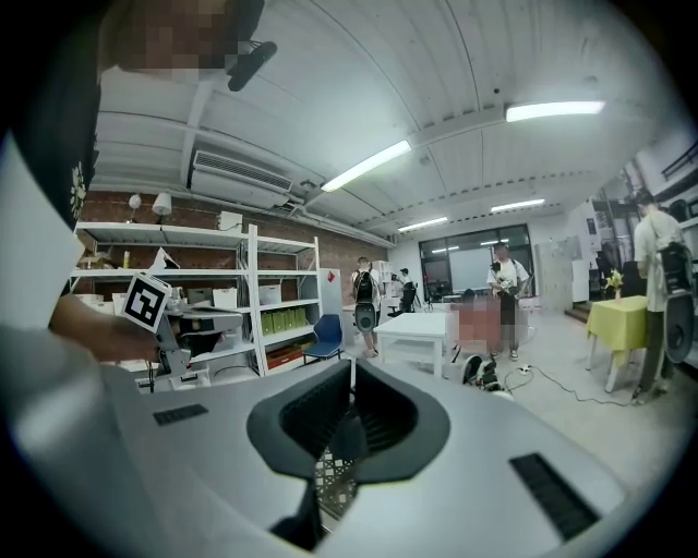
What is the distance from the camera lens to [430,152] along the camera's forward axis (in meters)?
1.77

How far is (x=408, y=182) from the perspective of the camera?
8.325 feet

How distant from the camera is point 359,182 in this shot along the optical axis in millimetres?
2498

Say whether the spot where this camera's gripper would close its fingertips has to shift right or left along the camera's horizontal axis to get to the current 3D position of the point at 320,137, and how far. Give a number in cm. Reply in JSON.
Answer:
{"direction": "left", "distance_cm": 37.1}

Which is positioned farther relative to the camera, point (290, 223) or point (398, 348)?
point (290, 223)

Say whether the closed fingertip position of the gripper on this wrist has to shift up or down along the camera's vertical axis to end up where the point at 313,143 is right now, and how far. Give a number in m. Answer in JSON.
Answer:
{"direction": "up", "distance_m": 1.676}

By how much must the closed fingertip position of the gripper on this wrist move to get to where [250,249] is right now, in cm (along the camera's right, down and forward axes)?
(-117.6, -41.0, 159.6)

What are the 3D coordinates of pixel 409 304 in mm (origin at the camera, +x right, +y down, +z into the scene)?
(1264, 554, 3561)

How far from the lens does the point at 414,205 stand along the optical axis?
3380mm

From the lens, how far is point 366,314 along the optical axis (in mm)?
2387

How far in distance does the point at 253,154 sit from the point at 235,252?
136.3 cm

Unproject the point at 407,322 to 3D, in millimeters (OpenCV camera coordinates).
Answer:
(536, 417, 1558)

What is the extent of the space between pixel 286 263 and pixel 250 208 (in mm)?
1079

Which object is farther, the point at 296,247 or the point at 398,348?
the point at 296,247

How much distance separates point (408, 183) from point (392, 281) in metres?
3.20

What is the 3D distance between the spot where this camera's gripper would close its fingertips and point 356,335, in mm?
3384

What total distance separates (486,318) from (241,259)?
3.30 meters

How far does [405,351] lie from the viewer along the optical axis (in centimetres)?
132.1

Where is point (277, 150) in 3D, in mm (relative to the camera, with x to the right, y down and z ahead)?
(-921, -1578, 1604)

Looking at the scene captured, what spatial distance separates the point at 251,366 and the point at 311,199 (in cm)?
274.9

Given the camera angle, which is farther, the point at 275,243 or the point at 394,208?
the point at 394,208

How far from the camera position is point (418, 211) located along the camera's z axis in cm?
337.1

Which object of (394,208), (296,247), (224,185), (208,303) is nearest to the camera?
(208,303)

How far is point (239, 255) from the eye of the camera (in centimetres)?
206.3

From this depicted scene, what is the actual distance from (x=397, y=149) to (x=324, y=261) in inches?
98.88

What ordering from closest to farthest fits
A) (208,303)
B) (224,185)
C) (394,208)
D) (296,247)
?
(208,303), (224,185), (296,247), (394,208)

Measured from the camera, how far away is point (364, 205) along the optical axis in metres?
3.33
